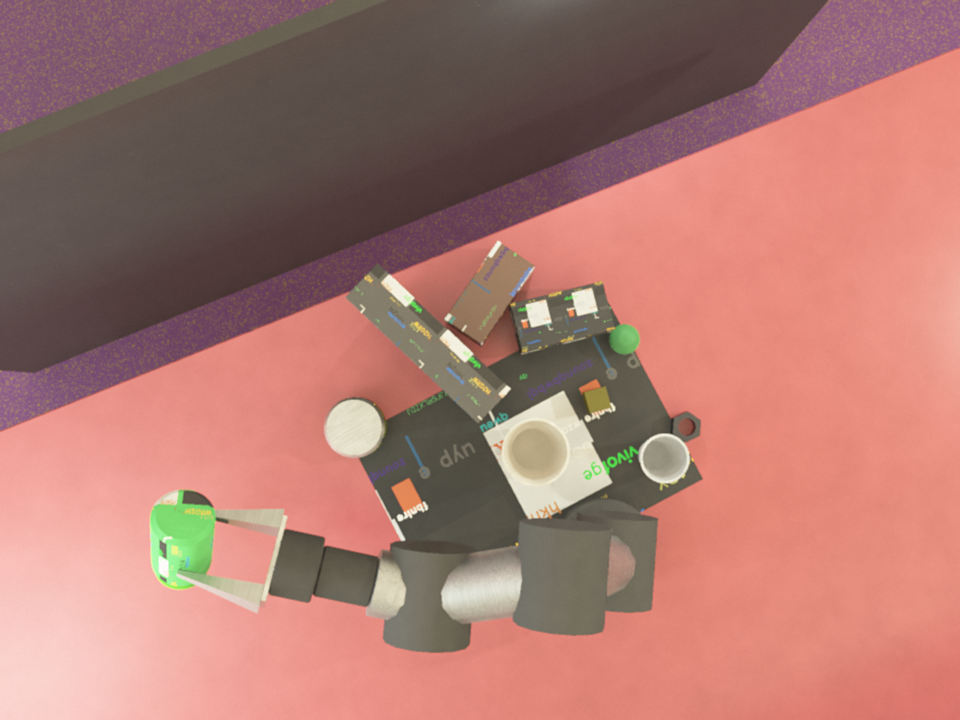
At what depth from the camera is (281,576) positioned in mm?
1131

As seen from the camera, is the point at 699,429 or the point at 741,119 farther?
the point at 741,119

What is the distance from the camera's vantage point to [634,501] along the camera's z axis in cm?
139.9

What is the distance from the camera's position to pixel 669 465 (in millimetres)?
1382

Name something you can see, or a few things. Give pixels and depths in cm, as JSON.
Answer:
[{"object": "cup", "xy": [664, 458], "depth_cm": 139.7}, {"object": "nut", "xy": [695, 426], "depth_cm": 138.6}]

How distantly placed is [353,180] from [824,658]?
1068 mm

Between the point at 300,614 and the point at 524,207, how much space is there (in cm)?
116.1

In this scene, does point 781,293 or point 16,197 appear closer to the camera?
point 16,197

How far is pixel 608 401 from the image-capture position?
1374 millimetres

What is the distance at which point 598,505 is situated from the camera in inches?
53.68

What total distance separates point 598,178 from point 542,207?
0.474ft

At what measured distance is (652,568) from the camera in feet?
4.105

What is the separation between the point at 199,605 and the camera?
1.393 meters

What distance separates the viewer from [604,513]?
1.291 m

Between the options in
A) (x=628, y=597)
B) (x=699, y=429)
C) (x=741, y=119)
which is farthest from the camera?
(x=741, y=119)

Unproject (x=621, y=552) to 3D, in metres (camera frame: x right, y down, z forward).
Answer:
(0.173, 0.235, 1.200)

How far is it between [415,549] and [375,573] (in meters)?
0.055

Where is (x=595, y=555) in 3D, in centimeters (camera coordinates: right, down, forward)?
(12.8, 21.7, 109.0)
